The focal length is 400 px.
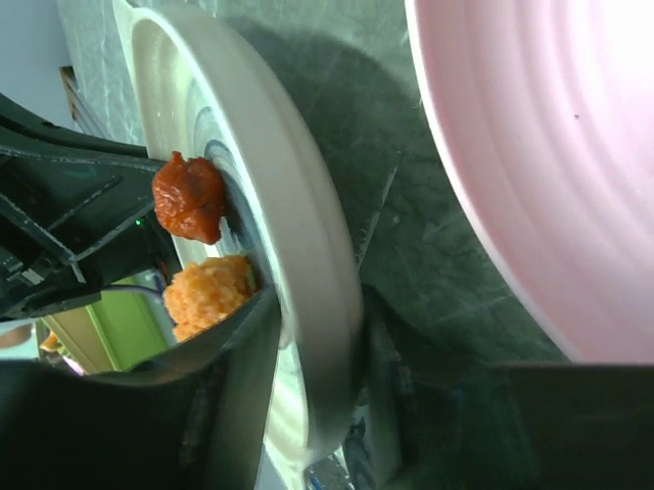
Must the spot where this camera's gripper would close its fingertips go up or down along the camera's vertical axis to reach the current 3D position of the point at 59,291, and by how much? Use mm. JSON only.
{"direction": "down", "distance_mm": 23}

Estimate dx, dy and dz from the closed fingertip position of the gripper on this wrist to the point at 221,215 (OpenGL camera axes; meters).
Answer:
(-0.042, 0.030, -0.019)

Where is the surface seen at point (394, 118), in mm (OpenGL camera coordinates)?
(20, 41, -132)

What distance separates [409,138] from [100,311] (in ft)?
1.930

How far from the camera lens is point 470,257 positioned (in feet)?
0.419

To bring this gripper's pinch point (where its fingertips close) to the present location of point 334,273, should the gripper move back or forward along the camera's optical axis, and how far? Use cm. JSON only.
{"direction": "back", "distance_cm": 5.2}

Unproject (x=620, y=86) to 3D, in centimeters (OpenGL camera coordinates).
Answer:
(5.7, 3.2, -8.0)

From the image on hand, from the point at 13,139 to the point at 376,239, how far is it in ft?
0.628

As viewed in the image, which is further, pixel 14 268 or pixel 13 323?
pixel 13 323

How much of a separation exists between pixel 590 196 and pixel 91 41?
0.462 meters

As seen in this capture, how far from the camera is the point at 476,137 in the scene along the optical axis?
8.8 centimetres

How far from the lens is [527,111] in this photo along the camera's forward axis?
0.297 feet

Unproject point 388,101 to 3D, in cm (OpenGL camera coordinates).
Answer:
(1.8, 4.7, -13.2)

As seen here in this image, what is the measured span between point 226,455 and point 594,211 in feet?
0.306

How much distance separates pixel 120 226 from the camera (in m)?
0.231

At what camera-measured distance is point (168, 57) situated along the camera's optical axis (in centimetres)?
16.0

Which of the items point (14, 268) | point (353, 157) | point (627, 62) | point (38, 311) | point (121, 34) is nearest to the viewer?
point (627, 62)

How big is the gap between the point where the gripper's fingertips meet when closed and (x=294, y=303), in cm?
5.7

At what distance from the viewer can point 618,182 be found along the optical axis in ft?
0.280

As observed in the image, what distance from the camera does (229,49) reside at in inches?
4.06

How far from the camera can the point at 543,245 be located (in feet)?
0.289

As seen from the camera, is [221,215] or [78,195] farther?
[78,195]

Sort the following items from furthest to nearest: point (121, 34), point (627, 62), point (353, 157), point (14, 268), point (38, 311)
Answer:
point (38, 311) > point (121, 34) > point (14, 268) > point (353, 157) > point (627, 62)

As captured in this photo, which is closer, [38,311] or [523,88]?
[523,88]

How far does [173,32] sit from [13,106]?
0.176 m

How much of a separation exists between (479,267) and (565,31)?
6.8 cm

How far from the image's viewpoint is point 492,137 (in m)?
0.089
